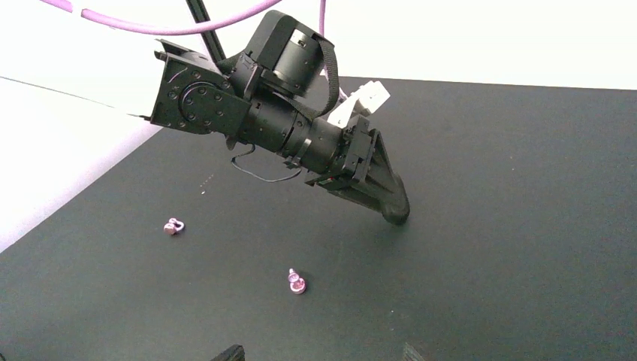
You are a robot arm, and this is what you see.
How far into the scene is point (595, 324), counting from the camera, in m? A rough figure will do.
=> Point (595, 324) is at a depth of 0.28m.
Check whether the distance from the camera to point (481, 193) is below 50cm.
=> Yes.
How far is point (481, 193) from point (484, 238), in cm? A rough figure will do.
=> Measured in 3D, the distance from point (481, 193) to point (484, 238) is 7cm.
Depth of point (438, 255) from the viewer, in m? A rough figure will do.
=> The range from the camera to point (438, 255) is 0.36m.
